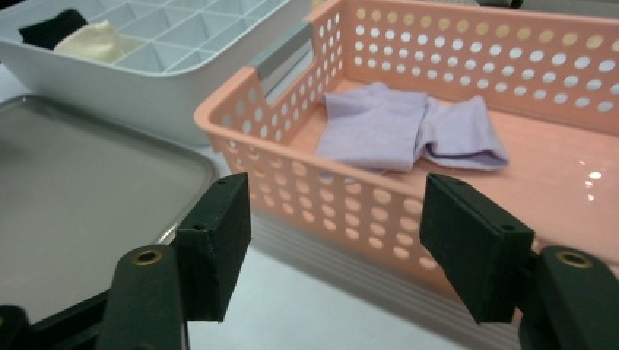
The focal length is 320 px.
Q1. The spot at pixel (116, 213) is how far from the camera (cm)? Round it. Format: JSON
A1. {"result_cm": 24}

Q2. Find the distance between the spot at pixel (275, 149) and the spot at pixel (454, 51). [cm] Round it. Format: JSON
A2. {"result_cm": 21}

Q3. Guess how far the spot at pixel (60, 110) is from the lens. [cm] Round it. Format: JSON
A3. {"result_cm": 35}

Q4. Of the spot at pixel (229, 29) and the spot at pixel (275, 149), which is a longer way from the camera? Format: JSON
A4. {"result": "spot at pixel (229, 29)"}

